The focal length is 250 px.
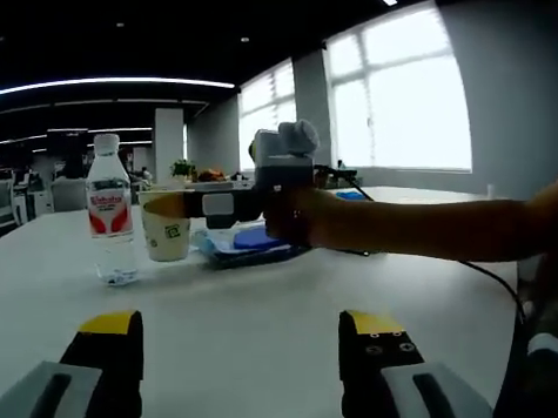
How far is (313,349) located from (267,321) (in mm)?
54

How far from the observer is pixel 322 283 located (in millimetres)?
274

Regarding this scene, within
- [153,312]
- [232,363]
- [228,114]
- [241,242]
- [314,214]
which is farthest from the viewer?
[228,114]

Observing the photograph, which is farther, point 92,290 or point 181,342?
point 92,290

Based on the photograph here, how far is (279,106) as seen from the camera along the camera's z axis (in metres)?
3.991

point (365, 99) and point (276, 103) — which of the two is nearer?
point (365, 99)

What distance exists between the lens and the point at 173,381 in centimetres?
12.0

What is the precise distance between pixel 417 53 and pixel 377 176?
147.0cm

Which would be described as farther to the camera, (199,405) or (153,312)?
(153,312)

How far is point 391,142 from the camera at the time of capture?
96.40 inches

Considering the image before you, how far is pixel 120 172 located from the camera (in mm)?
235

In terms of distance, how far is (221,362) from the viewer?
0.146 metres

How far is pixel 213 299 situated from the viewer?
23.4 cm

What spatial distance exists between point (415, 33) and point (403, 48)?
24.6cm

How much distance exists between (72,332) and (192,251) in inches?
10.02

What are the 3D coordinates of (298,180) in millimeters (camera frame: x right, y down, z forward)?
(22, -31, 267)

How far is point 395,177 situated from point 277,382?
8.787 feet

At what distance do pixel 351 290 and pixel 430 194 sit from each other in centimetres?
124.7

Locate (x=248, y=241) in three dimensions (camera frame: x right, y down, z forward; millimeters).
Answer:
(-47, 50, 384)

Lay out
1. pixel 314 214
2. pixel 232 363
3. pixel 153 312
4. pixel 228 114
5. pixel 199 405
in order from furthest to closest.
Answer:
pixel 228 114 → pixel 314 214 → pixel 153 312 → pixel 232 363 → pixel 199 405

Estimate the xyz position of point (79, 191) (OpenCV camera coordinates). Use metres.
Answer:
(-1.859, -0.142, 1.783)

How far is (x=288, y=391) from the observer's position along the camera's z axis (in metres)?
0.121

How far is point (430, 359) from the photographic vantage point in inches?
5.06
